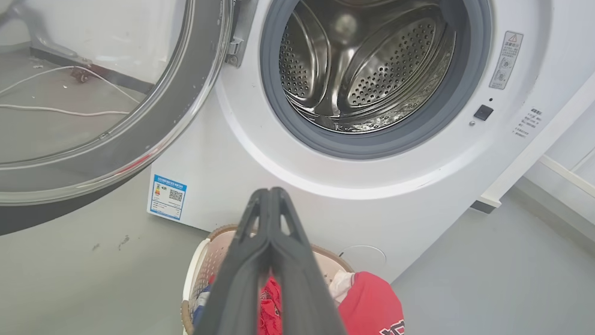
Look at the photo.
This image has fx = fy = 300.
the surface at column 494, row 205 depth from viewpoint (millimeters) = 1340
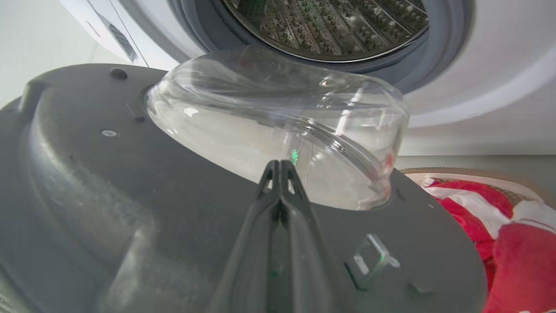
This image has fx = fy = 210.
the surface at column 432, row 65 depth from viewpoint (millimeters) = 237
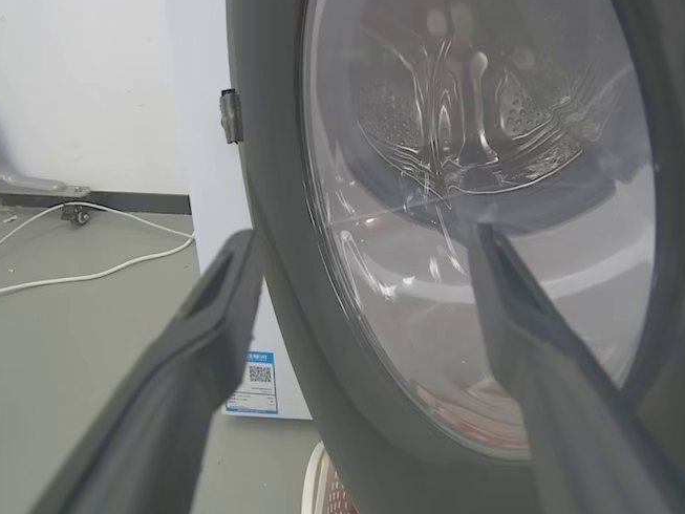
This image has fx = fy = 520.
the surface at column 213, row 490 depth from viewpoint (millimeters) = 658
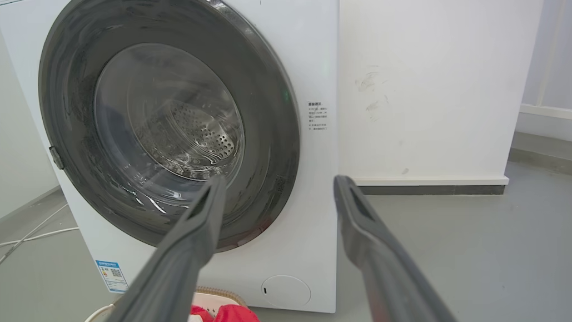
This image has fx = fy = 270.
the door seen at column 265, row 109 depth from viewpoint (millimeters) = 407
